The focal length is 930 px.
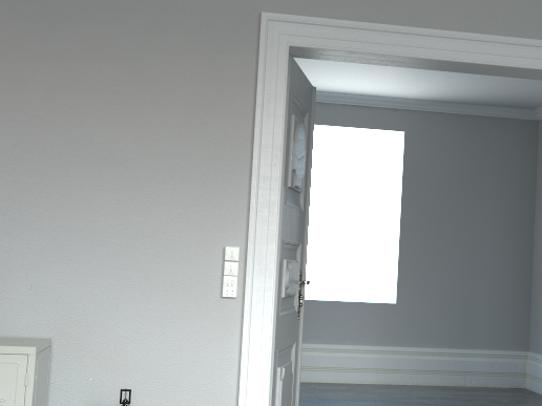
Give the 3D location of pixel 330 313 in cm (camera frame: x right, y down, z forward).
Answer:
(56, 104, 879)

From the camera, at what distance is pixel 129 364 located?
13.2 ft

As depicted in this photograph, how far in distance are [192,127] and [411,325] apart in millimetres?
5248

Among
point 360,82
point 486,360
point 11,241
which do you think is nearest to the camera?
point 11,241

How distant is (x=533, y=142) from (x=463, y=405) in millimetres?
2902

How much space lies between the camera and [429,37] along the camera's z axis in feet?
13.7

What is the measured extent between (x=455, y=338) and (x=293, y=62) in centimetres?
518

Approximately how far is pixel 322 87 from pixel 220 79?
457 cm

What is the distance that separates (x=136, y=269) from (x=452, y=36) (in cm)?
174

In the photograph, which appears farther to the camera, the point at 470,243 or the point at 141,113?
the point at 470,243

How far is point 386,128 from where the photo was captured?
893 centimetres

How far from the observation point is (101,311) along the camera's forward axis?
4029mm

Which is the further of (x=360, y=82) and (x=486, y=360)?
(x=486, y=360)

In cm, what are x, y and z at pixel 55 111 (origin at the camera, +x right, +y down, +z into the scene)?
(-90, -39, 406)

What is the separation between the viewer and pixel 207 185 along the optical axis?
4.10 metres

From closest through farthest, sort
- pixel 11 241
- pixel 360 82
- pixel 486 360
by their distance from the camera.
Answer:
pixel 11 241, pixel 360 82, pixel 486 360

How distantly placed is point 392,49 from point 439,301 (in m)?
5.10

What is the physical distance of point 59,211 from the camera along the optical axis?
4.04 m

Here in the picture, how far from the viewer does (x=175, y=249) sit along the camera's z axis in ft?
13.4

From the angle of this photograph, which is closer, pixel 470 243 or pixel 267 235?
pixel 267 235

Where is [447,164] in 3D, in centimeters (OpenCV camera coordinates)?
(172, -38, 896)

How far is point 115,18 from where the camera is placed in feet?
13.5

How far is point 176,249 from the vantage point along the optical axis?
4070mm
